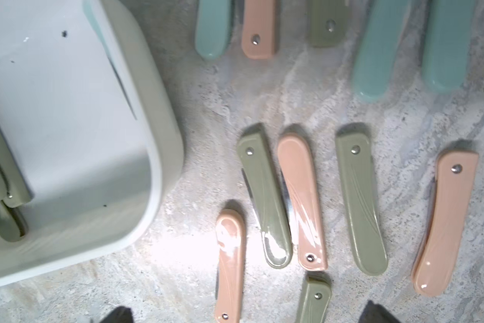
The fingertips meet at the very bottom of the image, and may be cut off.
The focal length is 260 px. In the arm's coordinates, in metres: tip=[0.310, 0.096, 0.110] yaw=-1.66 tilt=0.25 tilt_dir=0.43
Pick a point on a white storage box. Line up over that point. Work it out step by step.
White storage box: pixel (2, 14)
Where the gripper would land: (260, 209)
Gap right in the picture ~ -0.186 m
Gap up in the picture ~ 0.128 m
Picture right, in the arm's axes = (cos(yaw), sin(yaw)) = (cos(-1.66), sin(-1.66)) = (-0.089, -0.996)
Picture up, in the arm's axes = (-sin(yaw), cos(yaw)) = (0.996, -0.089)
Move = gap right * picture right + gap up * picture up = -0.186 * (-0.089, -0.996) + 0.128 * (0.996, -0.089) = (0.144, 0.174) m
Goal = tip + move = (0.310, 0.096) + (0.144, 0.174) = (0.454, 0.270) m
Length of the move = sqrt(0.144**2 + 0.174**2) = 0.226 m
Lined up already (within 0.02 m)? 0.226 >= 0.02, so no
